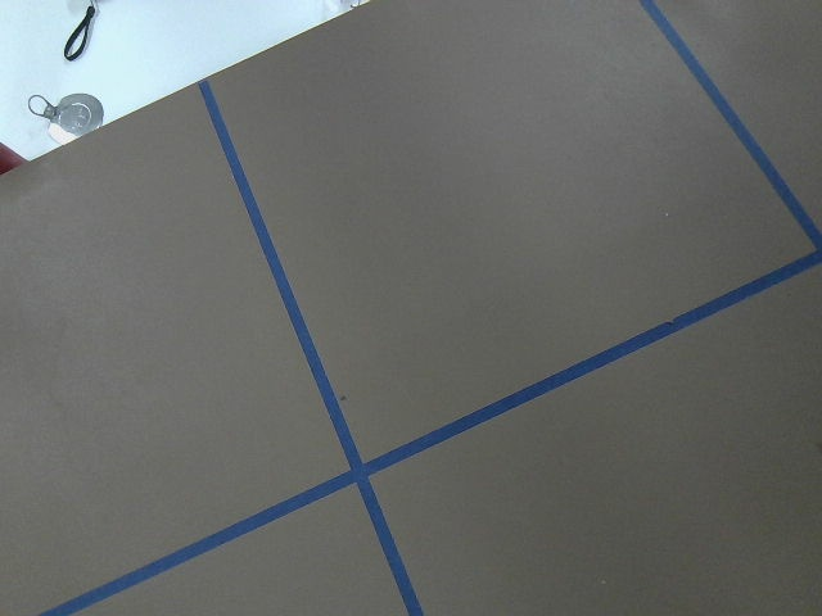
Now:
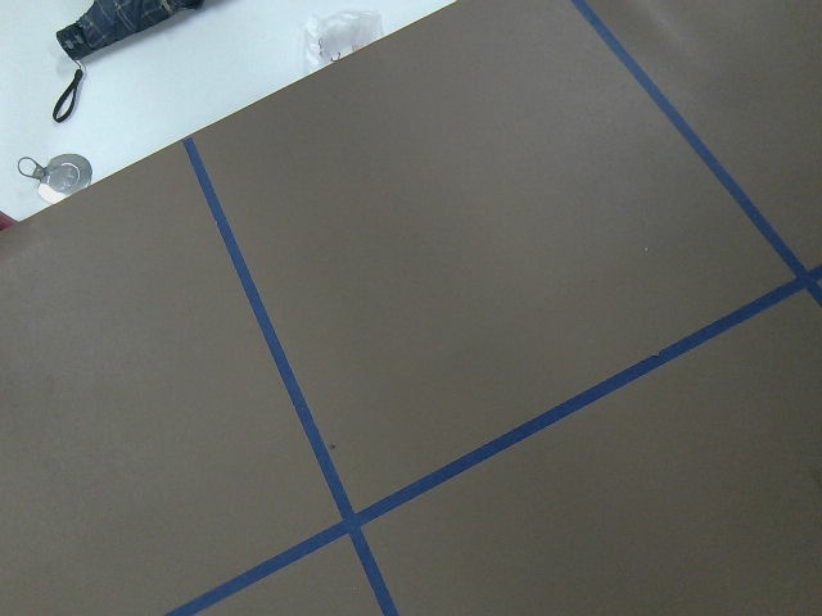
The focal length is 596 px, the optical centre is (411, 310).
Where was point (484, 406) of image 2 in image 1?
[495, 364]
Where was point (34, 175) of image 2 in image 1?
[44, 114]
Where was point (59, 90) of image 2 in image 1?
[71, 27]
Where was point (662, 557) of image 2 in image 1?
[663, 518]
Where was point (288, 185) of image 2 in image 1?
[305, 134]
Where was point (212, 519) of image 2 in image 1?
[222, 463]
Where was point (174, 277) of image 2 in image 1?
[187, 223]
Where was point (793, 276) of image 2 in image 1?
[813, 248]
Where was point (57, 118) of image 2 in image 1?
[68, 56]
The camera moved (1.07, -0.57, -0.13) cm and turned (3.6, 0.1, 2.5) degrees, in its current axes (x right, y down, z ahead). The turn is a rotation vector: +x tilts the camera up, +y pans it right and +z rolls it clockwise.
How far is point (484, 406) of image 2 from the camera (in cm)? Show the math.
Same point in image 1: (495, 364)
Lens distortion: small
Corrected for the turn = (495, 364) rotated by (-3.6, -0.1, -2.5) degrees = (498, 398)
Disparity in x = 498 - 484 = 14 px
Pixels from centre = 498 - 411 = 87 px
Depth = (focal length · move right - pixels from centre · move ahead) / disparity = (596 · 1.07 - 87 · (-0.13)) / 14 = (637.72 - (-11.31)) / 14 = 649.03 / 14 = 46.4 cm
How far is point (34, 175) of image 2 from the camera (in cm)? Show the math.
Same point in image 1: (44, 114)
Lens distortion: small
Corrected for the turn = (44, 114) rotated by (-3.6, -0.1, -2.5) degrees = (42, 170)
Disparity in x = 42 - 34 = 8 px, too small to triangulate
Estimated depth ≈ 72.0 cm
